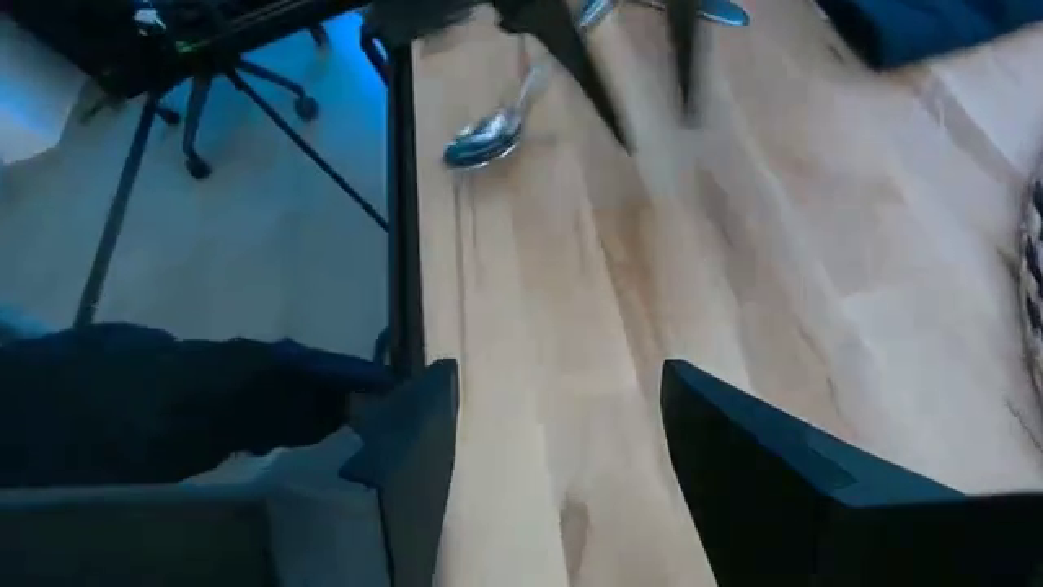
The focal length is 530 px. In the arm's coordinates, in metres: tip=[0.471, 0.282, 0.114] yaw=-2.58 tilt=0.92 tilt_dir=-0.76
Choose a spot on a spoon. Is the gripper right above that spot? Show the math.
Spoon: at (486, 139)
Going straight down, the gripper lands at: (642, 489)
Offset right in the image ≈ -0.067 m
Offset up in the image ≈ 0.198 m
Image right, in the arm's axes = (cos(yaw), sin(yaw)) = (cos(-2.58), sin(-2.58)) = (-0.846, -0.533)
Image up, in the arm's axes = (-sin(yaw), cos(yaw)) = (0.533, -0.846)
Move = offset right × image right + offset up × image up = -0.067 × (-0.846, -0.533) + 0.198 × (0.533, -0.846) = (0.162, -0.132) m
New position = tip + move = (0.471, 0.282) + (0.162, -0.132) = (0.633, 0.150) m
Distance to move = √(0.162² + (-0.132)²) = 0.209 m
Lined up (within 0.02 m)? 0.209 ≥ 0.02, so no
